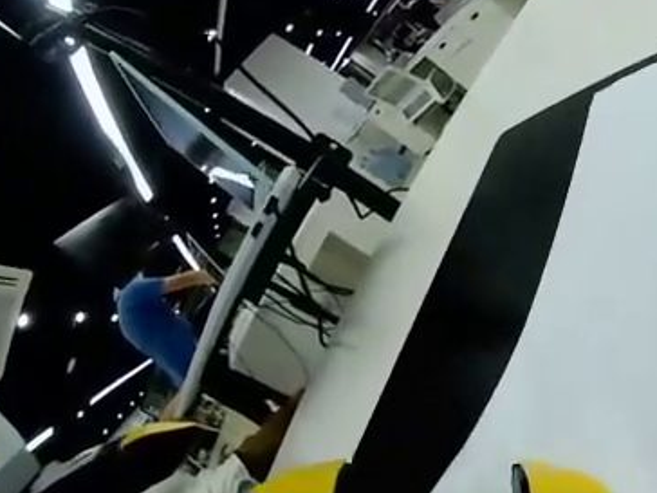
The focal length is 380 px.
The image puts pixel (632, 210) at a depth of 0.118 m.
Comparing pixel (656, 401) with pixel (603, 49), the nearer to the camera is pixel (656, 401).
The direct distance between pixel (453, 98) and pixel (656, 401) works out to 3.173 m.
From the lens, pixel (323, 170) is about 0.512 m away.
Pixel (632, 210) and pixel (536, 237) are 0.060 m apart.
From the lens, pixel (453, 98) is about 2.841 m away.
